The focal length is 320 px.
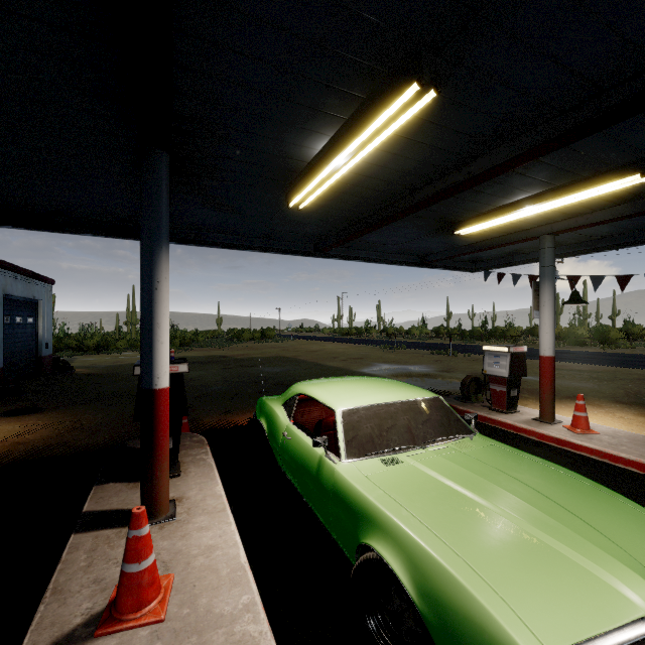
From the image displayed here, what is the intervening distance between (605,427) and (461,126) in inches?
258

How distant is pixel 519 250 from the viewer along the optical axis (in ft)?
29.8

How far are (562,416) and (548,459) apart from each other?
7.58ft

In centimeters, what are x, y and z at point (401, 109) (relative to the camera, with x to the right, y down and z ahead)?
(71, -191, 289)

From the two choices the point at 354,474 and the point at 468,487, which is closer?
the point at 468,487

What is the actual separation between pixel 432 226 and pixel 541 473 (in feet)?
17.2

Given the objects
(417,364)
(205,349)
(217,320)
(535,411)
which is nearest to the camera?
(535,411)

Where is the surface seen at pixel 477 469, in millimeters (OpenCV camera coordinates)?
(1330, 1261, 2773)

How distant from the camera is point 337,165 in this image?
12.9ft

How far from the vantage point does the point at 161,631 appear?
7.10 feet

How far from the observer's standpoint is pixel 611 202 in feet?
17.9

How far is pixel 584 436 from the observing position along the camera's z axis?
230 inches

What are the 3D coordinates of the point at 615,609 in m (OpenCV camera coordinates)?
(1.46, 1.43, 1.61)

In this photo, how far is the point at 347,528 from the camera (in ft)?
8.32

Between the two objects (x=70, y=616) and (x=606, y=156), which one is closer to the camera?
(x=70, y=616)

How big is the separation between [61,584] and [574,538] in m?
3.73

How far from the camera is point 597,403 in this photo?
8516 mm

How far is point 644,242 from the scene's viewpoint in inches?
278

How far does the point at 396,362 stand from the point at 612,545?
16625 millimetres

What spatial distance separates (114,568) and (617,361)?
21.1 meters

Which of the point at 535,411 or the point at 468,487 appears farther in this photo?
the point at 535,411

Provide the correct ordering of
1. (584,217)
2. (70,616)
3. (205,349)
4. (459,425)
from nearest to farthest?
(70,616)
(459,425)
(584,217)
(205,349)

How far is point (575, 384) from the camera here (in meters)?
11.0
